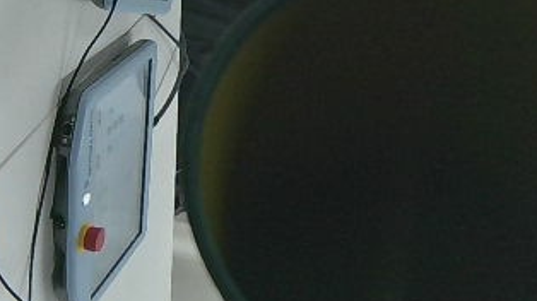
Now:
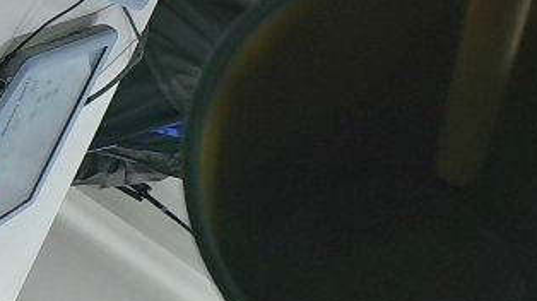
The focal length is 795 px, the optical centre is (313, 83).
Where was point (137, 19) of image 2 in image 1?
[168, 25]
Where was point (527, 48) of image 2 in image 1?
moved
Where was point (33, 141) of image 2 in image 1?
[120, 172]
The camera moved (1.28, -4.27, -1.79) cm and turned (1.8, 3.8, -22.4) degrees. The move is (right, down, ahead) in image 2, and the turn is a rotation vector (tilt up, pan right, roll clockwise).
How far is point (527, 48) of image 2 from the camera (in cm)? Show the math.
Match in image 1: it moved, so can't triangulate
Estimated depth ~ 13.6 cm
